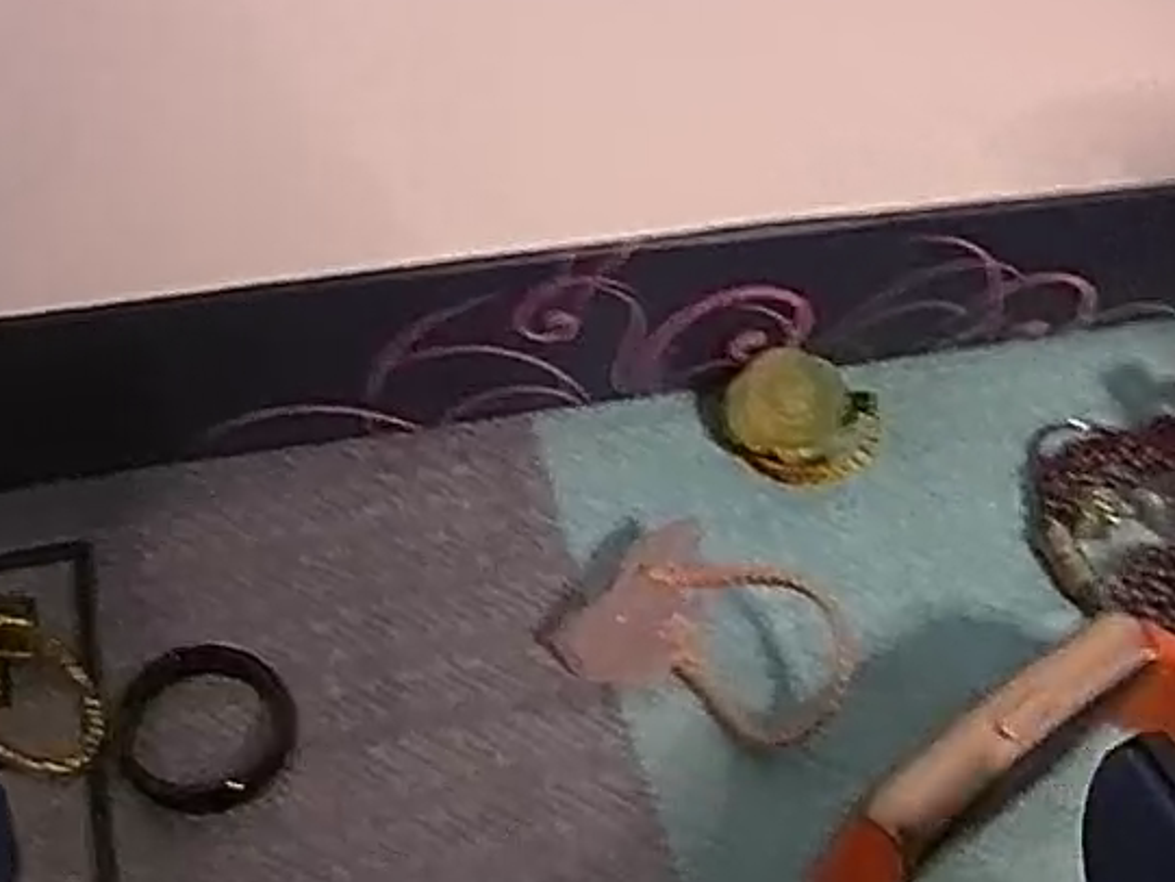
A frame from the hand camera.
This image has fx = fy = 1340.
Q1. Is the green pendant at (796, 413)'s width under 3.8 cm?
A1. yes

Q2. Tell me the distance between the shallow navy box at (600, 370) and the green pendant at (796, 413). (in cm) Leave out the unit.
A2. 2.7

